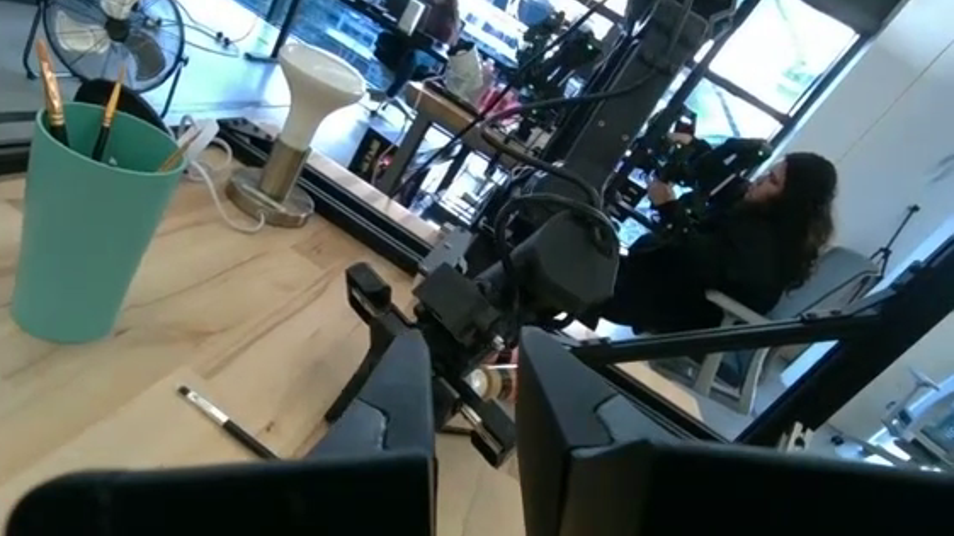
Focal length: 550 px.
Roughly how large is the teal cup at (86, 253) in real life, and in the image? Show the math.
Physical size ~ 14.1 cm
Edge pixels: (69, 343), (114, 117)
Size in pixels = sqrt((114 - 69)**2 + (343 - 117)**2) = 230 px
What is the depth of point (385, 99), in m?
3.69
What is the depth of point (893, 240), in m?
3.70
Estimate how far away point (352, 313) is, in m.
0.53
